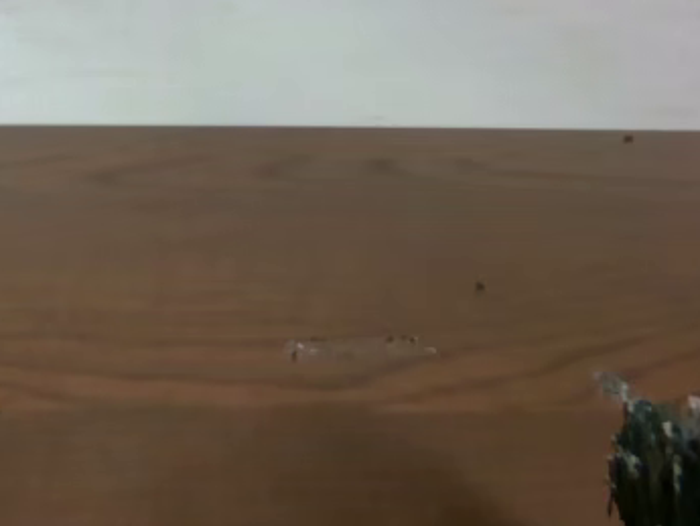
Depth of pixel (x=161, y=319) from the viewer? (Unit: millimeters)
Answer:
373
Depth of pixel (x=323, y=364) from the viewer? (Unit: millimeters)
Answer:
354
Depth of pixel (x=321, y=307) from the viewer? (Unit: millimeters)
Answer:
394
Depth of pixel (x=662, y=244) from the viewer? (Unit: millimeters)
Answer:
481
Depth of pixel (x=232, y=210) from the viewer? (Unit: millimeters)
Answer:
479
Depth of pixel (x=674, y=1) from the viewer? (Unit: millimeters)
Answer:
589
